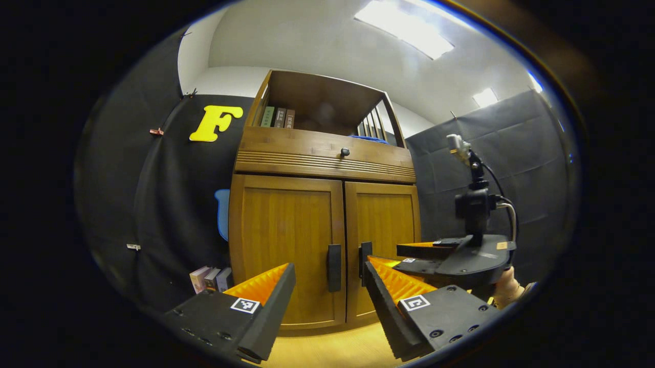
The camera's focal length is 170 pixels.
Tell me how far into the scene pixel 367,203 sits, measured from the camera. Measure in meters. 0.431 meters
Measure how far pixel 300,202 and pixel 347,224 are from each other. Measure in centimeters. 13.2 centimeters
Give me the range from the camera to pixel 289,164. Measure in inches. 15.6 inches
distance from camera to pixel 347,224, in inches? 15.5 inches
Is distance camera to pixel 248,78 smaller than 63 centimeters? nope
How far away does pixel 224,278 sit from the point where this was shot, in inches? 14.2 inches
